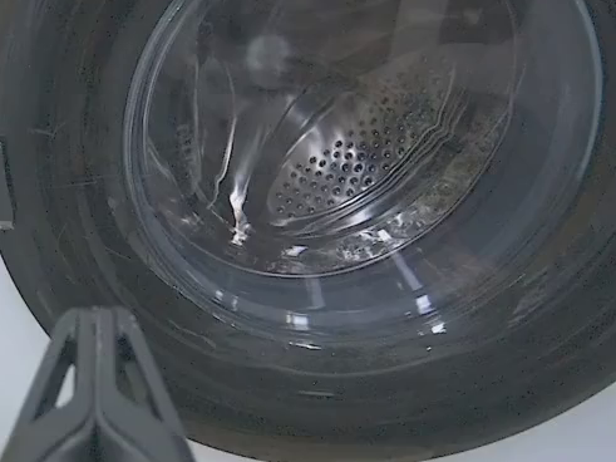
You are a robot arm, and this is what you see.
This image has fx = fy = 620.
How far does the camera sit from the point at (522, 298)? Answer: ~49 centimetres
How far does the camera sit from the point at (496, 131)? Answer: ~52 centimetres
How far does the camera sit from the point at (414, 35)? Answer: ~46 centimetres
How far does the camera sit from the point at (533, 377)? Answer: ~50 centimetres
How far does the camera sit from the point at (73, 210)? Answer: ~40 centimetres
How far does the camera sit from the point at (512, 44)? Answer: ~47 centimetres
